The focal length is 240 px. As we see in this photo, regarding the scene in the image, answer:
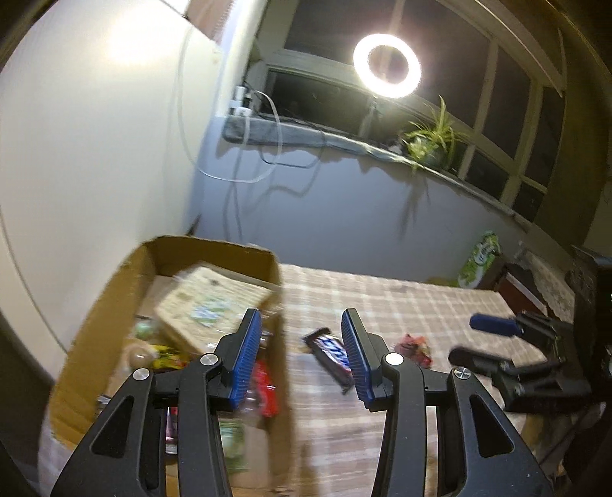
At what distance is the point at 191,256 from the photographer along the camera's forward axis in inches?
10.68

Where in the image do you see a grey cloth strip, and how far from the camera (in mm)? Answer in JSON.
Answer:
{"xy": [291, 132], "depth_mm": 601}

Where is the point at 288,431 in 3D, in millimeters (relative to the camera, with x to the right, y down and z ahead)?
(-9, 116, 122)

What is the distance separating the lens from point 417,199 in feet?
2.425

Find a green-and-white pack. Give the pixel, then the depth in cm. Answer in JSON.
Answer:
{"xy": [480, 260], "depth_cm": 81.1}

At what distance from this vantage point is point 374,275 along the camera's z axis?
0.902m

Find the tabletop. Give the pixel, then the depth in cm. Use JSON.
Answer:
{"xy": [402, 302], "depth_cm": 35.5}

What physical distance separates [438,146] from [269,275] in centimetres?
73.5

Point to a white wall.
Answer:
(96, 153)

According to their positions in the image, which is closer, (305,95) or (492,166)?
(305,95)

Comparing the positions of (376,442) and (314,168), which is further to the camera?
(314,168)

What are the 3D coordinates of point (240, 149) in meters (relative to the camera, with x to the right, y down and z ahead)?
(-0.175, -0.302, 0.615)

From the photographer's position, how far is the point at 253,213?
0.731 meters

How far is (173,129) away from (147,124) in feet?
0.336

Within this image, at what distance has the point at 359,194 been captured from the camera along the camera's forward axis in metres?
0.720

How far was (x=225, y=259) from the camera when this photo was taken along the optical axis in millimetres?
278

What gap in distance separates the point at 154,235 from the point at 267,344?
0.331 metres

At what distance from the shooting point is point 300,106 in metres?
1.193

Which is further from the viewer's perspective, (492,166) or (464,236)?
(492,166)

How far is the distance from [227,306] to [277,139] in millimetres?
557

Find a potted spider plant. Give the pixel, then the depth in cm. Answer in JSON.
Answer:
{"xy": [430, 143], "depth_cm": 62.5}

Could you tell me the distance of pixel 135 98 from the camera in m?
0.203

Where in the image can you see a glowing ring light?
(387, 62)
